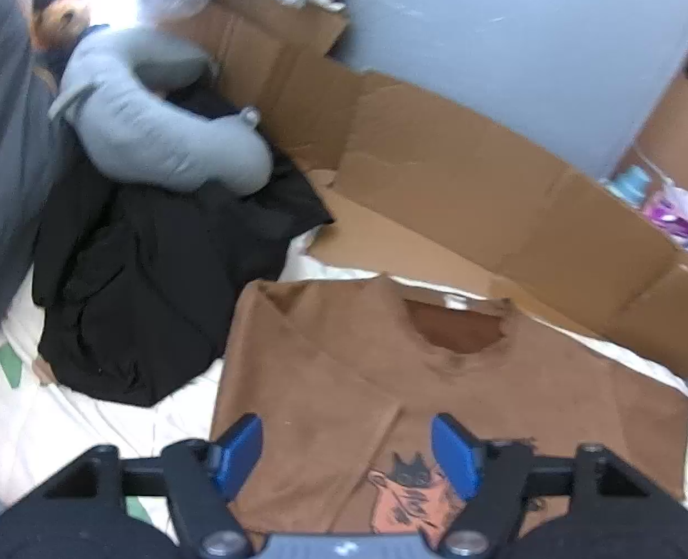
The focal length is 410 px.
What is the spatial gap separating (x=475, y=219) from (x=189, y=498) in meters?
0.61

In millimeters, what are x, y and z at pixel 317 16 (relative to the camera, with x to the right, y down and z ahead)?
(-34, -334, 445)

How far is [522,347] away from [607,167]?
305 millimetres

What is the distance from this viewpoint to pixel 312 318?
0.45 m

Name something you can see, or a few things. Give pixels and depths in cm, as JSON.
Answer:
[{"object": "grey neck pillow", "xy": [150, 117], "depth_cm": 33.8}, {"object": "brown T-shirt", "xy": [406, 378], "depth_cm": 44.4}, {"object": "white bed sheet", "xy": [17, 434], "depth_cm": 29.7}]

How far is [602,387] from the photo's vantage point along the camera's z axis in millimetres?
513

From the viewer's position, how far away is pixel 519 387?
1.558 feet

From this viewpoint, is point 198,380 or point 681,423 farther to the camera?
point 681,423

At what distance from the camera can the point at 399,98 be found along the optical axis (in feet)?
1.70

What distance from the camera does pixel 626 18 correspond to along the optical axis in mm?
360

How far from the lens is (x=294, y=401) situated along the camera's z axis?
1.284 feet

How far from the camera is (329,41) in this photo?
47.4 centimetres

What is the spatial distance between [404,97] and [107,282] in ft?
1.40

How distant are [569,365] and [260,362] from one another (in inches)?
16.88

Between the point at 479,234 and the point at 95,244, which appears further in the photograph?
the point at 479,234

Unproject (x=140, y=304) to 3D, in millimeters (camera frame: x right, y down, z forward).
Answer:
(-199, 22, 368)

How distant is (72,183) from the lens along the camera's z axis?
1.147ft
